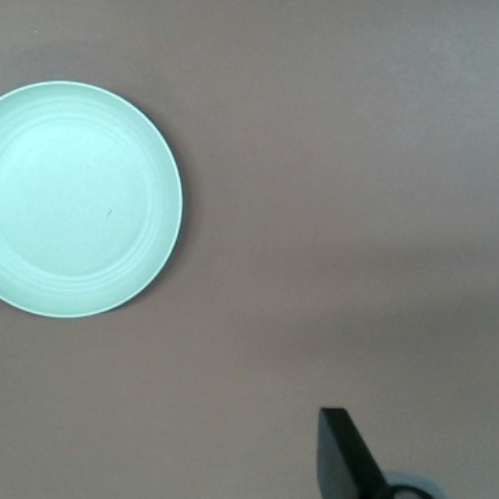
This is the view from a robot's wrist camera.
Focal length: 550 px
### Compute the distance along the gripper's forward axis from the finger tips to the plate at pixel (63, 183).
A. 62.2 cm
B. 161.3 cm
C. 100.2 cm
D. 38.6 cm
D.

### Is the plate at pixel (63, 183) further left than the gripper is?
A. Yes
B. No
A.

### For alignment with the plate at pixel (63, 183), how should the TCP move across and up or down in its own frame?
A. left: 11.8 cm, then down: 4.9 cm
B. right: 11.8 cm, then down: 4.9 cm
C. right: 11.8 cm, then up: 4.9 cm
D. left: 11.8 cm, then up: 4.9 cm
D.

